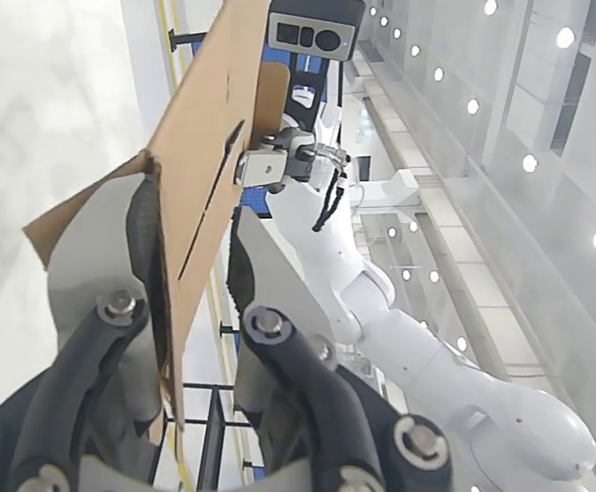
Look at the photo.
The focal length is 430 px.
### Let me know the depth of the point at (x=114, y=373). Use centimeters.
The point at (x=114, y=373) sits 7.6 centimeters from the camera.

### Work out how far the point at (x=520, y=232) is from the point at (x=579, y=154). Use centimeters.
distance from the point at (x=520, y=232) to the point at (x=579, y=154) is roughly 110.6 centimeters

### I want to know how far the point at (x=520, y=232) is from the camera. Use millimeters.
Relative to the camera, the point at (x=520, y=232) sits at a depth of 5515 millimeters.

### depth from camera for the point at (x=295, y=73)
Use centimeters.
Relative to the camera, the point at (x=295, y=73) sits at a depth of 36.2 centimeters.

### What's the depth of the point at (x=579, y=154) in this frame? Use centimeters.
The point at (x=579, y=154) has a depth from the camera of 473.2 centimeters.

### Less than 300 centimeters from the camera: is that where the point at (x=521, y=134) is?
no

